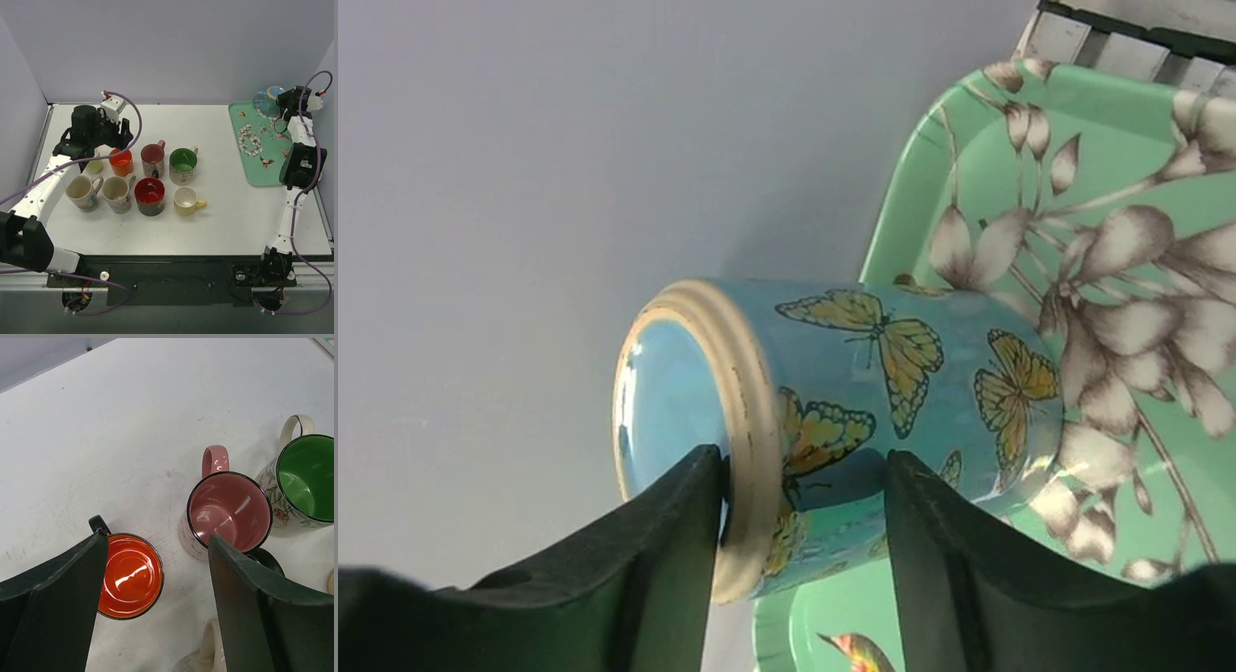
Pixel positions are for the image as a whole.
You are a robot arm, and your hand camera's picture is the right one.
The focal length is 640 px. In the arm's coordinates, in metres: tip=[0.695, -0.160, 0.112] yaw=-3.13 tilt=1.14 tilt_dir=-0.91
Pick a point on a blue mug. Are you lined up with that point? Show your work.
Blue mug: pixel (919, 370)
Where the gripper would land if lowered vertically: (805, 462)
Offset right in the image ~ 0.007 m
Offset up in the image ~ 0.022 m
Image right, in the arm's axes = (cos(yaw), sin(yaw)) = (cos(-3.13), sin(-3.13)) = (-1.000, -0.012)
Image up, in the arm's axes = (-sin(yaw), cos(yaw)) = (0.012, -1.000)
Move = offset right * image right + offset up * image up = 0.007 * (-1.000, -0.012) + 0.022 * (0.012, -1.000) = (-0.007, -0.022) m
Goal = tip + move = (0.695, -0.160) + (-0.007, -0.022) = (0.688, -0.182) m
Length of the move = sqrt((-0.007)**2 + (-0.022)**2) = 0.023 m
Lined up (within 0.02 m)? 0.023 >= 0.02, so no
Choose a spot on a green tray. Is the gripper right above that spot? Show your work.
Green tray: pixel (1208, 417)
Where the gripper would land if lowered vertically: (805, 462)
Offset right in the image ~ 0.051 m
Offset up in the image ~ 0.009 m
Image right, in the arm's axes = (cos(yaw), sin(yaw)) = (cos(-3.13), sin(-3.13)) = (-1.000, -0.012)
Image up, in the arm's axes = (-sin(yaw), cos(yaw)) = (0.012, -1.000)
Move = offset right * image right + offset up * image up = 0.051 * (-1.000, -0.012) + 0.009 * (0.012, -1.000) = (-0.051, -0.010) m
Goal = tip + move = (0.695, -0.160) + (-0.051, -0.010) = (0.644, -0.170) m
Length of the move = sqrt((-0.051)**2 + (-0.010)**2) = 0.052 m
Lined up (within 0.02 m)? 0.052 >= 0.02, so no
